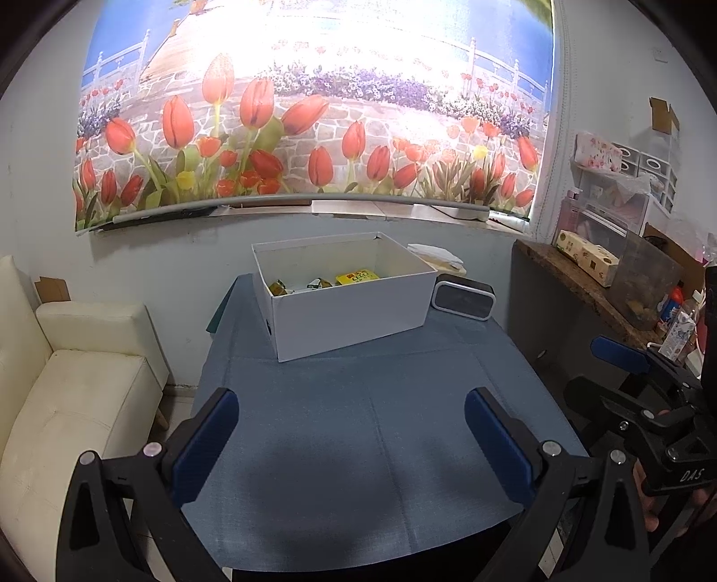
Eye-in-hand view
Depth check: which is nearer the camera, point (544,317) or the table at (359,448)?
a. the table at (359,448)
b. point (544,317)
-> a
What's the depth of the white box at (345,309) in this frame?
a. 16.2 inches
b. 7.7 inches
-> a
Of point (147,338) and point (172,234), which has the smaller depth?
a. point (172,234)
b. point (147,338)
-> a
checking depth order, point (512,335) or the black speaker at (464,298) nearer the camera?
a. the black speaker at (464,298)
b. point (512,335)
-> a
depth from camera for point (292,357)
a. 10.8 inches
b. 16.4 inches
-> b
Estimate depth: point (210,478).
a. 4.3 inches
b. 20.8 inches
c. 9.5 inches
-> c
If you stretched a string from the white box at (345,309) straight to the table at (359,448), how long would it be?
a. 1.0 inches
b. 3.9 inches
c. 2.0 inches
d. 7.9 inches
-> d
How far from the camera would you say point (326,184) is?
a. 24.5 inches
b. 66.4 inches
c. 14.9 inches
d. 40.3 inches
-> a
